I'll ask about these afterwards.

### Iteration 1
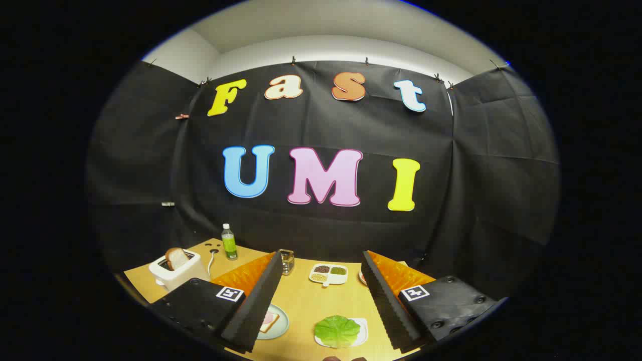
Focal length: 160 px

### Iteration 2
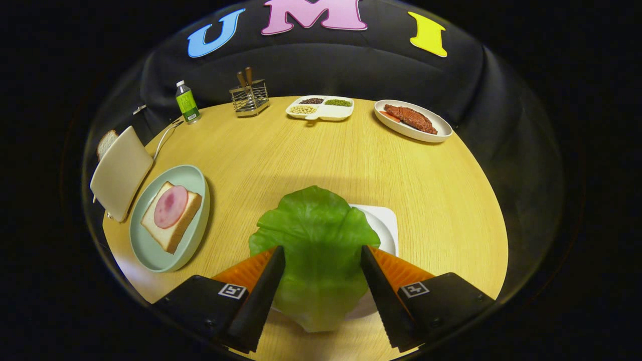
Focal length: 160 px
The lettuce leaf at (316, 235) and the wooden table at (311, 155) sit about 16.4 centimeters from each other.
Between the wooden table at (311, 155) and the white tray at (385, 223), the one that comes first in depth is the white tray.
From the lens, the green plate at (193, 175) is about 20.5 centimeters away.
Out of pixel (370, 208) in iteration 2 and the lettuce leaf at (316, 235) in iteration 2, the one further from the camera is pixel (370, 208) in iteration 2.
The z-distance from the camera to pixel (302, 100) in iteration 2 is 42.9 centimeters.
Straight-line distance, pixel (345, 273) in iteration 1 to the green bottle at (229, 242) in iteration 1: 56.8 centimeters.
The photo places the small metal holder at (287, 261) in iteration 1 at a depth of 62.3 centimeters.
